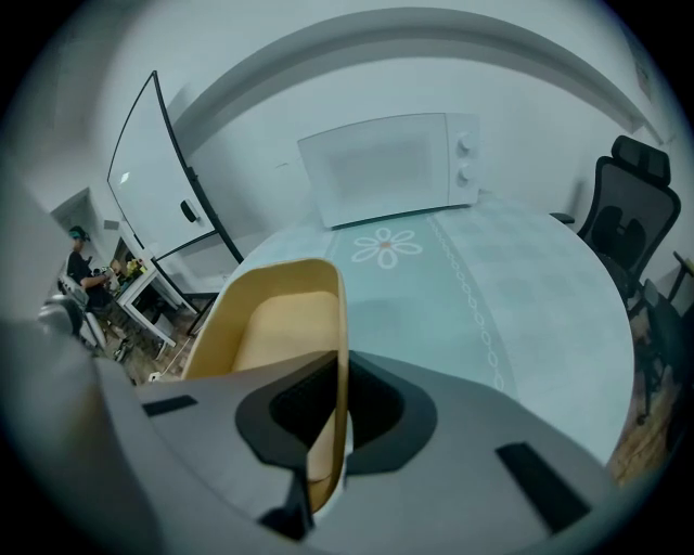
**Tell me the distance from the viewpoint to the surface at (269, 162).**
~69.7 centimetres

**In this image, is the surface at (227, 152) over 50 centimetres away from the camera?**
yep

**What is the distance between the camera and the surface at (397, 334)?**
~19.3 centimetres

